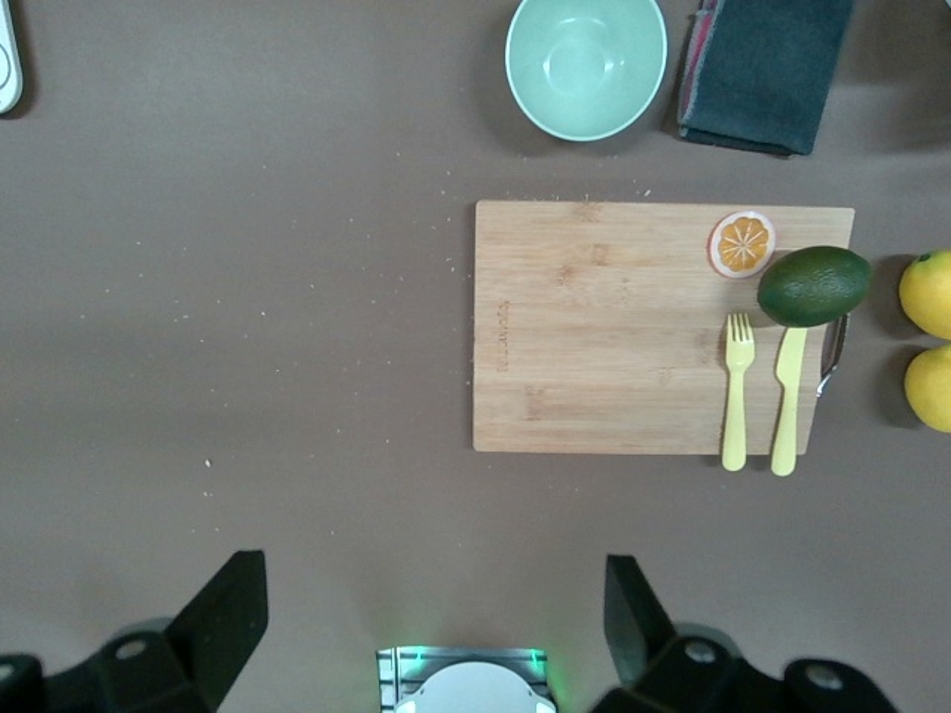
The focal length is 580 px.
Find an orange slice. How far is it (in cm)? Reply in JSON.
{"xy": [740, 248], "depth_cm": 49.7}
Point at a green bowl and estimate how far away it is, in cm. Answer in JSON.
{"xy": [586, 60], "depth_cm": 46.0}
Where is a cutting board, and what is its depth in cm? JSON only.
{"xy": [602, 303], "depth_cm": 51.7}
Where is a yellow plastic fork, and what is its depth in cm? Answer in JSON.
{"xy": [740, 349], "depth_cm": 51.7}
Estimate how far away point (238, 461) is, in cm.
58.7
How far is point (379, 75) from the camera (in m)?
0.478
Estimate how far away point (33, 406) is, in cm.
57.2
